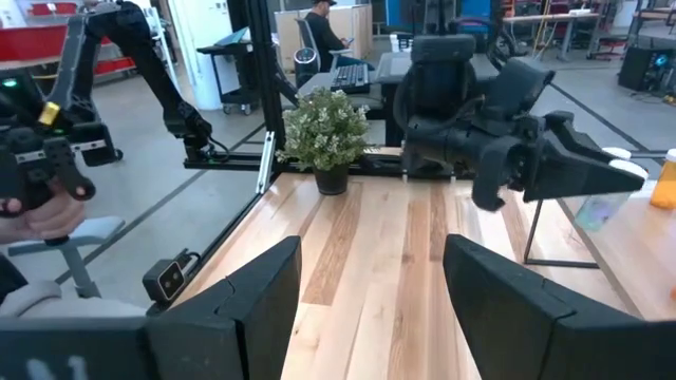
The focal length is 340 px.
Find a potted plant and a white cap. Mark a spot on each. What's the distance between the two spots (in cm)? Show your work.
Potted plant: pixel (324, 125), depth ≈ 63.7 cm
White cap: pixel (625, 165), depth ≈ 28.0 cm
Gap across the image ≈ 28.6 cm
Depth gap = 63.7 - 28.0 = 35.7 cm
Straight-line distance = √(gap across the image² + depth gap²) = √(28.6² + 35.7²) = 45.7 cm
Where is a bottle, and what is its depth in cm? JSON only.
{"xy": [660, 200], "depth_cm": 37.9}
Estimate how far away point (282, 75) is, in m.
0.784
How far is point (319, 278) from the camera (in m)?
0.529
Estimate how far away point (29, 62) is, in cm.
280.7
